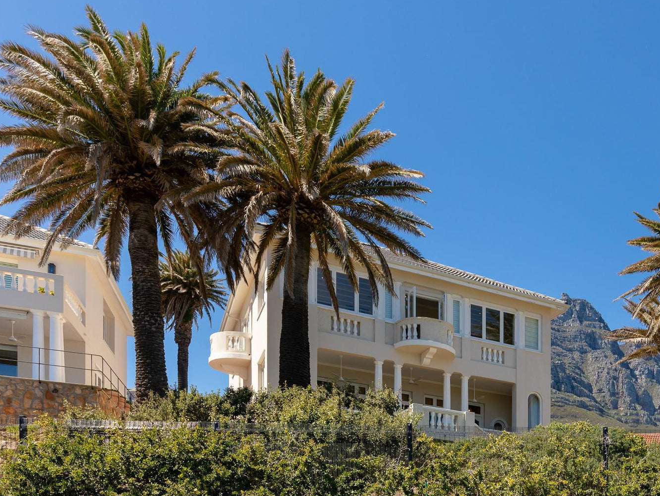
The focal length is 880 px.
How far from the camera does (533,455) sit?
68.1 feet

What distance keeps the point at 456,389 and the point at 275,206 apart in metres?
15.3

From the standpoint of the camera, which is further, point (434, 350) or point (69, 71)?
point (434, 350)

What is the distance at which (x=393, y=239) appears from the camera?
87.3 ft

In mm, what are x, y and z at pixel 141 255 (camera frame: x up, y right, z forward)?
(-215, -5286, 24790)

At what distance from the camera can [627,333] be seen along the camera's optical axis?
4041 cm

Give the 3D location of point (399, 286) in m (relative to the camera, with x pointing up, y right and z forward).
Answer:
(-1.51, 2.72, 34.40)

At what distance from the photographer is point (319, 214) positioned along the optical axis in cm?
2531

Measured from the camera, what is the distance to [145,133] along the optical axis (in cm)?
2426

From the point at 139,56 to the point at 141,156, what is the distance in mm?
2850

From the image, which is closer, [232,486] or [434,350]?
[232,486]

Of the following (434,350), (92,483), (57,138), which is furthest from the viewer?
(434,350)

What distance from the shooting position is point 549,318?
38.1 metres

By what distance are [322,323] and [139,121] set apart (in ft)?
36.9

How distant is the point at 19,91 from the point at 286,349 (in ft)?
33.7

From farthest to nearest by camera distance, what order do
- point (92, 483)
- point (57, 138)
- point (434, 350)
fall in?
point (434, 350)
point (57, 138)
point (92, 483)

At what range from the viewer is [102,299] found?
126ft

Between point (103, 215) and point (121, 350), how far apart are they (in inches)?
750

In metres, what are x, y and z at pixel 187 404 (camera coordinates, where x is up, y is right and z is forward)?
(-3.80, -3.45, 21.42)

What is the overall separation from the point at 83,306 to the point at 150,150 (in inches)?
521

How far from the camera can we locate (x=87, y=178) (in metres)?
24.9

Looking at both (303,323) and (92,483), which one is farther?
(303,323)

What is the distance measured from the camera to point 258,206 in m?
23.8
